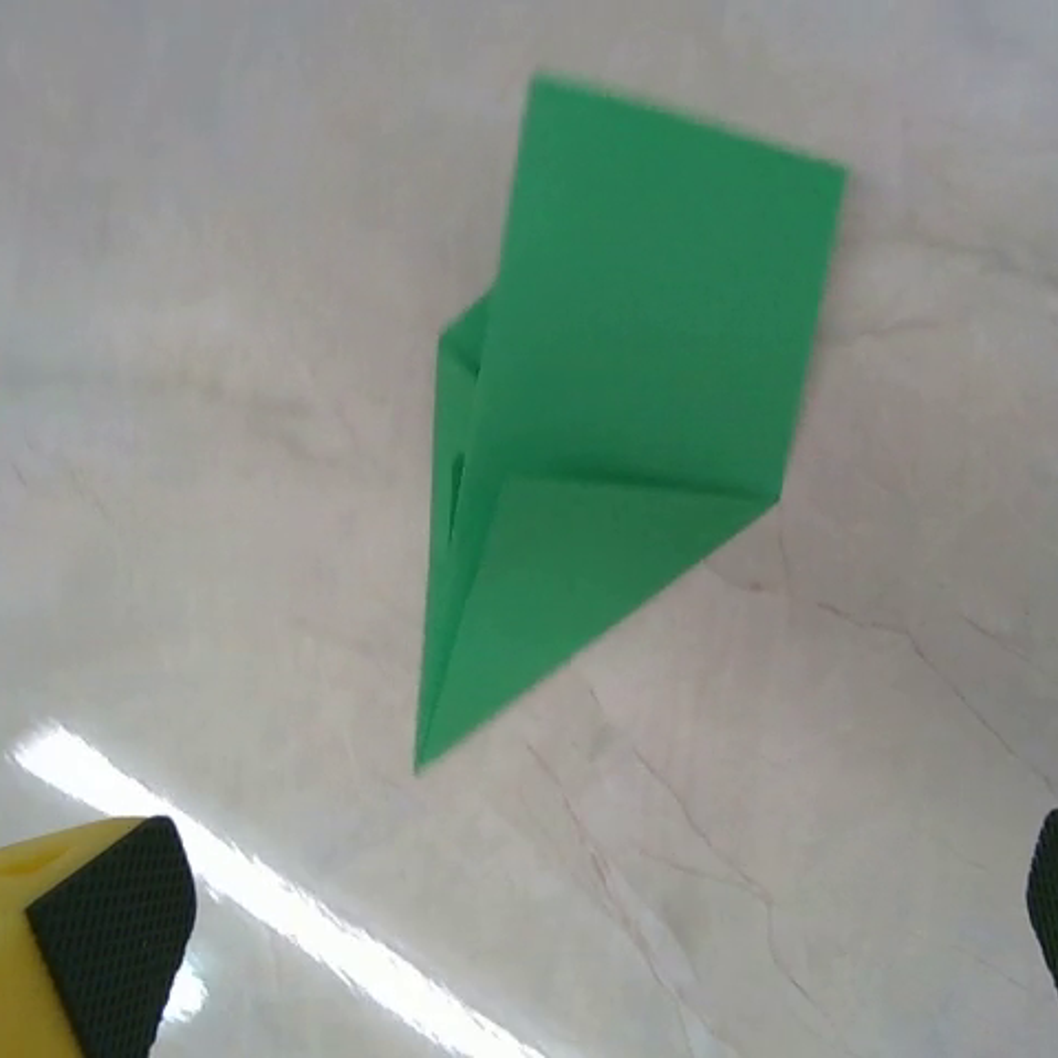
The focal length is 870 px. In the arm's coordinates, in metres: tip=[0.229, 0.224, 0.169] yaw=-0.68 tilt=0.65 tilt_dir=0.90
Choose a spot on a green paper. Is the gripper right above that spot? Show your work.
Green paper: at (666, 461)
Spot straight below the gripper: (612, 758)
Gap right in the picture ≈ 0.018 m
Gap up in the picture ≈ 0.085 m
Picture right, in the arm's axes = (cos(yaw), sin(yaw)) = (cos(-0.68), sin(-0.68)) = (0.778, -0.629)
Picture up, in the arm's axes = (-sin(yaw), cos(yaw)) = (0.629, 0.778)
Move = gap right × picture right + gap up × picture up = 0.018 × (0.778, -0.629) + 0.085 × (0.629, 0.778) = (0.067, 0.055) m
New position = tip + move = (0.229, 0.224) + (0.067, 0.055) = (0.296, 0.279) m
Distance to move = √(0.067² + 0.055²) = 0.087 m
Lined up (within 0.02 m)? 0.087 ≥ 0.02, so no
